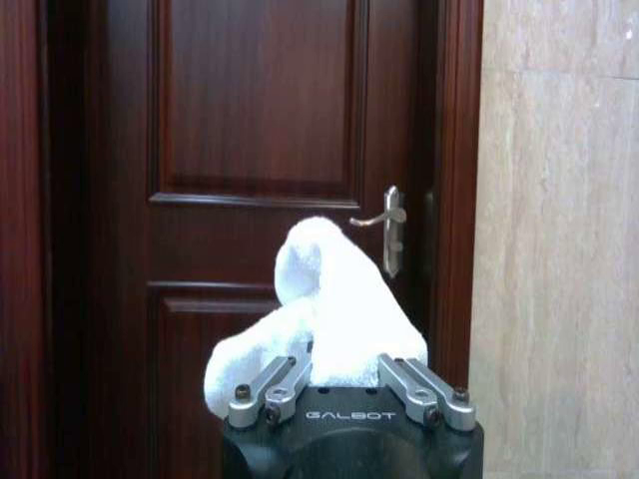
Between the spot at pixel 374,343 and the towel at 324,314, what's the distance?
29 millimetres
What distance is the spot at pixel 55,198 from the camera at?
569 millimetres
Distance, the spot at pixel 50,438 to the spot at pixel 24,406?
60 millimetres
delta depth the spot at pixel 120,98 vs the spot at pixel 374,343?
482 millimetres
